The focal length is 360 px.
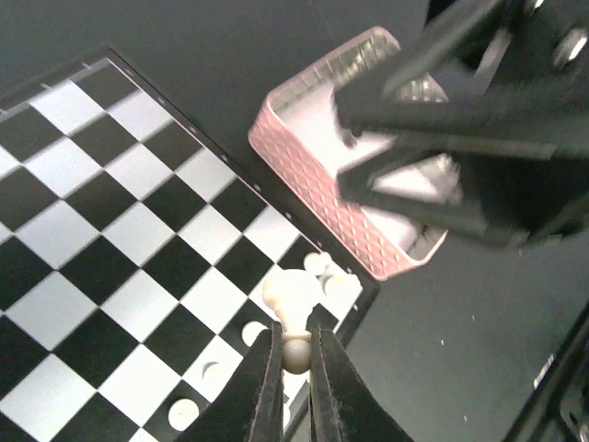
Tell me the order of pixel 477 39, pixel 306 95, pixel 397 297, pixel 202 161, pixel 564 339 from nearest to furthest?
1. pixel 477 39
2. pixel 202 161
3. pixel 397 297
4. pixel 306 95
5. pixel 564 339

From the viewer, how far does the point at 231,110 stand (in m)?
0.31

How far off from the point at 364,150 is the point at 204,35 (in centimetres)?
17.9

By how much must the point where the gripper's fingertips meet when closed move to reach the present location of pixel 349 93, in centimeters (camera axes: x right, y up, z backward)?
(1.6, 7.4, -1.9)

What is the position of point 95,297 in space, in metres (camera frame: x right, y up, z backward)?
(-0.117, -0.043, -0.209)

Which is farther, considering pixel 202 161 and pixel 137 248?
pixel 202 161

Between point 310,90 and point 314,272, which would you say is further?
point 310,90

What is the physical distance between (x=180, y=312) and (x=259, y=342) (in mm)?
158

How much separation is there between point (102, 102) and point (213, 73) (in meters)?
0.10

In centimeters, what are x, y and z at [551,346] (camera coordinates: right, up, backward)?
(25.4, -12.3, -35.5)

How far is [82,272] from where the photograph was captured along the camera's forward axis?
8.29 inches

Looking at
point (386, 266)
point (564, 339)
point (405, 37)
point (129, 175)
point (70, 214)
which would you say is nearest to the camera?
point (70, 214)

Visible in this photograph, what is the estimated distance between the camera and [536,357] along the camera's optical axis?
34.2 centimetres

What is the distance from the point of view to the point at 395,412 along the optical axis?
0.27 meters

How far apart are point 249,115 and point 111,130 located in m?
0.11

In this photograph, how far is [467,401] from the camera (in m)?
0.30

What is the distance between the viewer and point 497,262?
1.198 ft

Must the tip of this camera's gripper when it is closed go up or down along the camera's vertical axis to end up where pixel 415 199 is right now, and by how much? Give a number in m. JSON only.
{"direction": "up", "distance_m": 0.043}

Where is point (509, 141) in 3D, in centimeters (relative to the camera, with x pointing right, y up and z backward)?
(5.9, 2.3, -10.0)

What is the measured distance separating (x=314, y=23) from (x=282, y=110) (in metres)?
0.13

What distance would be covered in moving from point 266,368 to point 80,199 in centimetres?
20.6

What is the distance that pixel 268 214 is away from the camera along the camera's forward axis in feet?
0.88

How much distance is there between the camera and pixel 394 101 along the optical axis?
0.11m

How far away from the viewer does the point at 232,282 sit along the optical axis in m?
0.24

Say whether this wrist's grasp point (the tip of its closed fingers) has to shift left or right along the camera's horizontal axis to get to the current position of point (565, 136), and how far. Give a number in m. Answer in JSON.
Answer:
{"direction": "right", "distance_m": 0.070}

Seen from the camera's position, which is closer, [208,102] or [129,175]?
[129,175]

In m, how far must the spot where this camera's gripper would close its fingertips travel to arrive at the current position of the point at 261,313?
0.15
